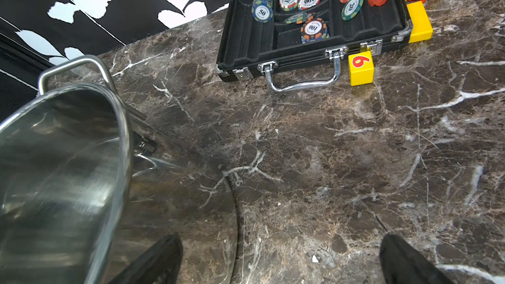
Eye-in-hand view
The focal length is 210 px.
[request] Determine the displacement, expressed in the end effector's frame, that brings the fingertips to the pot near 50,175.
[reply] 27.0 centimeters to the left, 6.8 centimeters down and 12.7 centimeters forward
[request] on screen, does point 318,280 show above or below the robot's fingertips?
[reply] Below
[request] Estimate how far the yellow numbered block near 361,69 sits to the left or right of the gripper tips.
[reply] 10.1 centimeters to the right
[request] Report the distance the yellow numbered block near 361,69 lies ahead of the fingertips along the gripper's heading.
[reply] 19.5 centimeters
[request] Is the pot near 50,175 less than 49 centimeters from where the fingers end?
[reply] Yes
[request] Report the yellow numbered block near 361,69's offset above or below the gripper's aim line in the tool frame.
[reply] 3.3 centimeters up
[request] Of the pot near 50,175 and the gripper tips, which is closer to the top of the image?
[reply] The pot near 50,175
